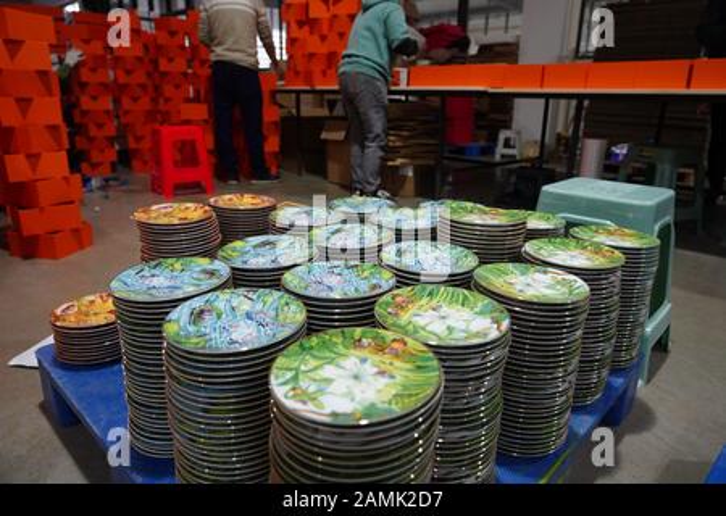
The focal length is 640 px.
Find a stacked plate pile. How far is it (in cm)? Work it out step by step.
Pixel: (147, 337)
Opposite edges: (136, 449), (170, 258)
Apparent span = sqrt((170 - 136)**2 + (449 - 258)**2) = 194 px
Real span ~ 36.3 cm
Distance = focal length * real span / apparent span = 640 * 36.3 / 194 = 119.8 cm
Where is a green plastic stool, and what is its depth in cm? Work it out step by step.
Pixel: (633, 216)
Opposite edges: (594, 179), (668, 349)
Apparent span = sqrt((668 - 594)**2 + (349 - 179)**2) = 185 px
Real span ~ 50.9 cm
Distance = focal length * real span / apparent span = 640 * 50.9 / 185 = 176.1 cm
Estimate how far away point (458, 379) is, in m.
1.056
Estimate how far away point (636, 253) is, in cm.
145.3
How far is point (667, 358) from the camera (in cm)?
189.7
